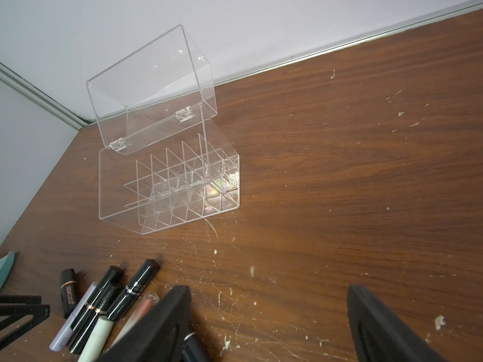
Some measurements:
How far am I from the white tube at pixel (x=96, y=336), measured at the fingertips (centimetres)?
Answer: 29.6
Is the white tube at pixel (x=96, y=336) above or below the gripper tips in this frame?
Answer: below
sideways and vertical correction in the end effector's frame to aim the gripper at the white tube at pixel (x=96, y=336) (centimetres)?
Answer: 20.6 to the left, 19.5 down
